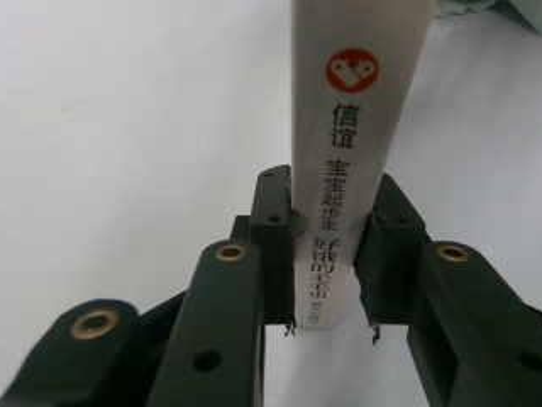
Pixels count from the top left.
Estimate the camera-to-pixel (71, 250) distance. ~6.9 inches
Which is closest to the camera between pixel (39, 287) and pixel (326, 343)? Pixel (326, 343)
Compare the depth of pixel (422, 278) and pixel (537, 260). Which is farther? Pixel (537, 260)
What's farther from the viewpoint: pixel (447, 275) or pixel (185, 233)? Pixel (185, 233)
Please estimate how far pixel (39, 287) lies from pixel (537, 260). ~8.5 inches
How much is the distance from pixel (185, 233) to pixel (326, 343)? ~3.2 inches
